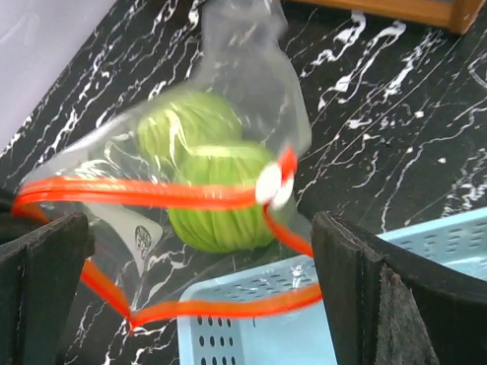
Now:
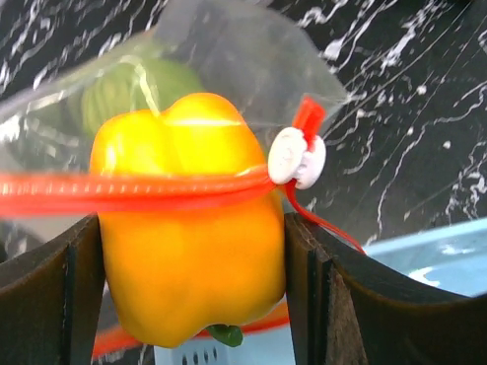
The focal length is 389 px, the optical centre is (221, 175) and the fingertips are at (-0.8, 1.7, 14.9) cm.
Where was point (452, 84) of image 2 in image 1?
[445, 108]
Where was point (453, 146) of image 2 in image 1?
[448, 161]
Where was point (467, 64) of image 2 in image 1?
[459, 90]
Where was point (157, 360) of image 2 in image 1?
[179, 335]
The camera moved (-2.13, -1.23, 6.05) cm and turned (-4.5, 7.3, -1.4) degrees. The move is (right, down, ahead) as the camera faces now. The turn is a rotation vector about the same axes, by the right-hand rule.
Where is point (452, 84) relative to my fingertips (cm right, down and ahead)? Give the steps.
Same point in image 1: (445, 108)
Lens distortion: small
Corrected for the turn = (445, 108) rotated by (4.5, -7.3, 1.4) degrees = (388, 86)
Disparity in x = 388 - 452 = -64 px
Pixels from centre = 388 - 221 = 167 px
Depth = (focal length · move right - pixels from centre · move ahead) / disparity = (389 · (-2.13) - 167 · 6.05) / (-64) = (-828.57 - 1010.35) / (-64) = -1838.92 / (-64) = 28.7 cm
Right of the camera ≈ 17.2 cm
Down from the camera ≈ -6.8 cm
From the fingertips = (right, down, depth) - fingertips = (17.2, -6.8, 28.7) - (-0.8, 1.7, 14.9) = (18.0, -8.5, 13.8) cm
If I closed now, would that point be between the fingertips? no
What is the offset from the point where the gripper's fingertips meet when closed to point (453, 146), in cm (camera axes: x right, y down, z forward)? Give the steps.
Same point in image 1: (448, 161)
Lens distortion: small
Corrected for the turn = (448, 161) rotated by (4.5, -7.3, 1.4) degrees = (387, 137)
Disparity in x = 387 - 453 = -66 px
Pixels from centre = 387 - 221 = 166 px
Depth = (focal length · move right - pixels from centre · move ahead) / disparity = (389 · (-2.13) - 166 · 6.05) / (-66) = (-828.57 - 1004.3) / (-66) = -1832.87 / (-66) = 27.8 cm
Right of the camera ≈ 16.8 cm
Down from the camera ≈ -2.1 cm
From the fingertips = (right, down, depth) - fingertips = (16.8, -2.1, 27.8) - (-0.8, 1.7, 14.9) = (17.6, -3.8, 12.9) cm
If I closed now, would that point be between the fingertips? no
